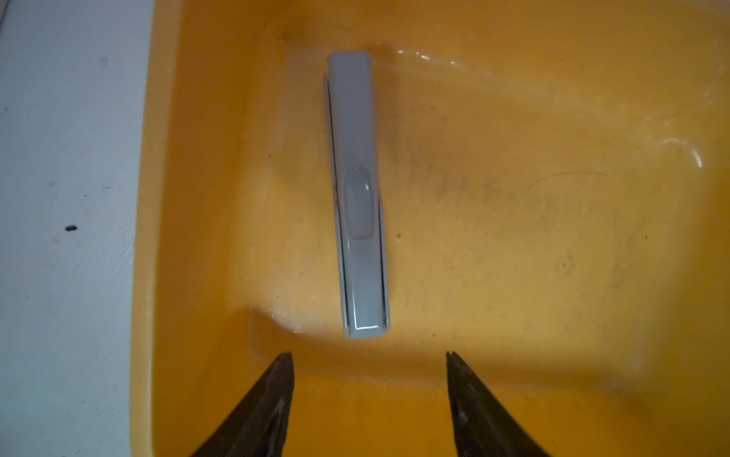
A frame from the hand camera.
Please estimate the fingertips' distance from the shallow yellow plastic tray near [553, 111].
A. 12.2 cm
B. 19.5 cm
B
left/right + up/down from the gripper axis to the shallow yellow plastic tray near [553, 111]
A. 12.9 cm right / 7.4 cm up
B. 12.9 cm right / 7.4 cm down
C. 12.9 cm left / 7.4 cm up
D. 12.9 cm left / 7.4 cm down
A
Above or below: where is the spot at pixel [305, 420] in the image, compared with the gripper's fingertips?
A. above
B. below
B
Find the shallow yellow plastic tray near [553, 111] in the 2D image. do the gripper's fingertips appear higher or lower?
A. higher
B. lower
B
